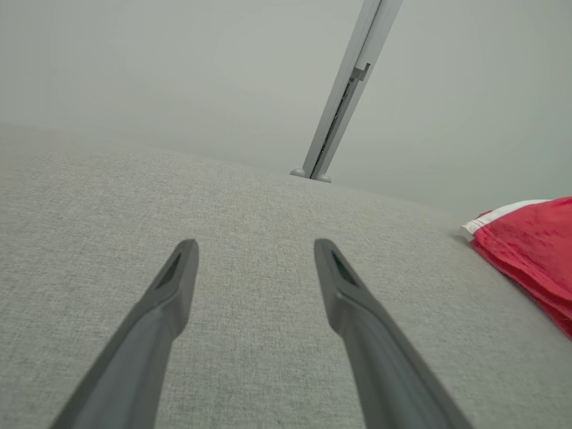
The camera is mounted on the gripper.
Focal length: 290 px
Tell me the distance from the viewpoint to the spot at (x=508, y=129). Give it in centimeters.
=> 81.8 cm
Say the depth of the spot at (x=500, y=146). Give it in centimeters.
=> 84.2 cm
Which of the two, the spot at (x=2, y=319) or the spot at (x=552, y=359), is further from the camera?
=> The spot at (x=552, y=359)
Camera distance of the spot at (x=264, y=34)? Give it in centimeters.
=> 62.6 cm
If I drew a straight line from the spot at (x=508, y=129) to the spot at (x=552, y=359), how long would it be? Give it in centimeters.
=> 77.5 cm
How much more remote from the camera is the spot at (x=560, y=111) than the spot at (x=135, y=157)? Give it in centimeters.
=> 48.7 cm
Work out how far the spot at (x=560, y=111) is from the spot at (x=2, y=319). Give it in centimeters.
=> 115.7 cm
